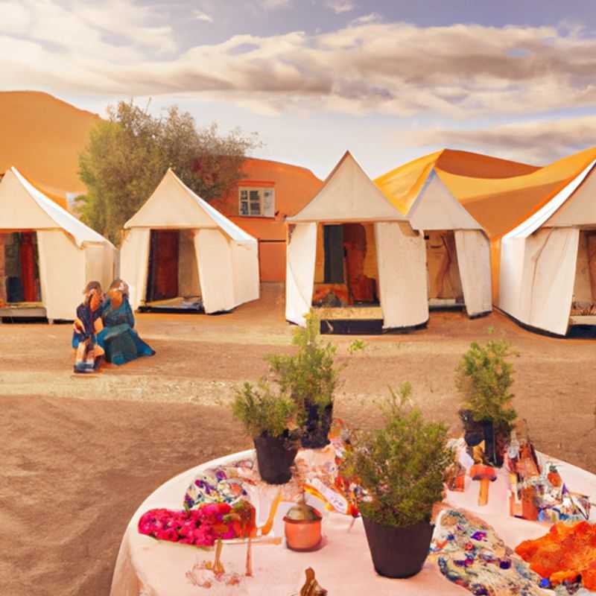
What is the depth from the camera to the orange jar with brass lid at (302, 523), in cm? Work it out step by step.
Edge pixels: (302, 500), (302, 552)
Physical size across the line of sight ~ 22.2 cm
Apparent size = 552 - 500 = 52 px
Focal length ~ 670 px
Depth = focal length * physical size / apparent size = 670 * 22.2 / 52 = 286.0 cm
